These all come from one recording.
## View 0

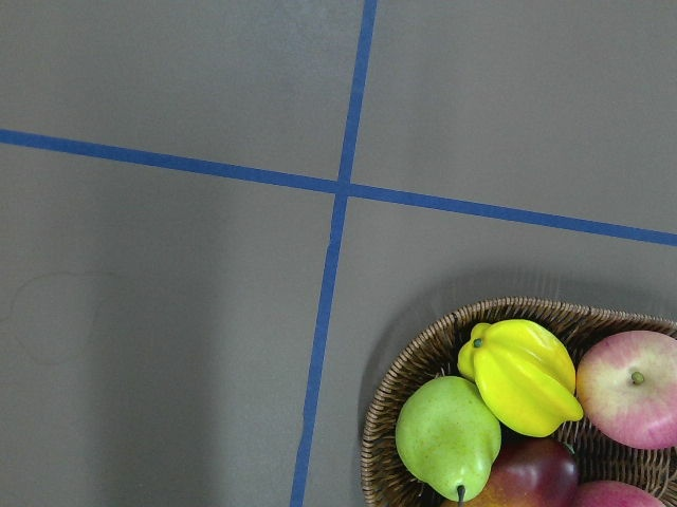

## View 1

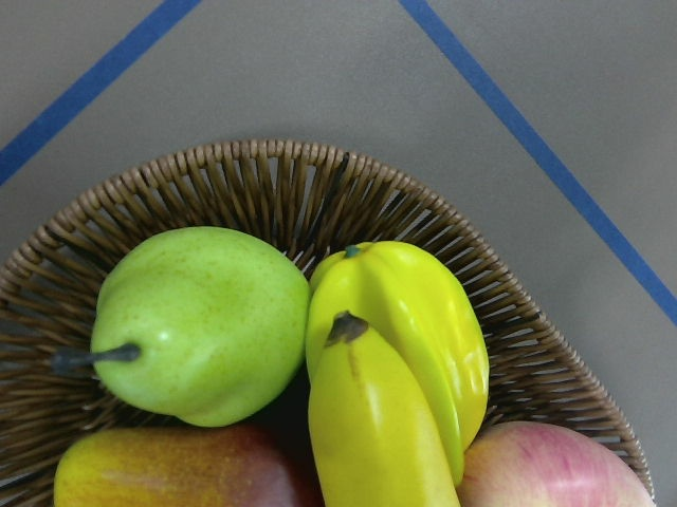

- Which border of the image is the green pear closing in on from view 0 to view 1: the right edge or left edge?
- Left edge.
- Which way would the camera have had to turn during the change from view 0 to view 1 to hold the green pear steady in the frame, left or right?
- Left.
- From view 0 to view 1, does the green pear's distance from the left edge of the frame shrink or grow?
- Shrink.
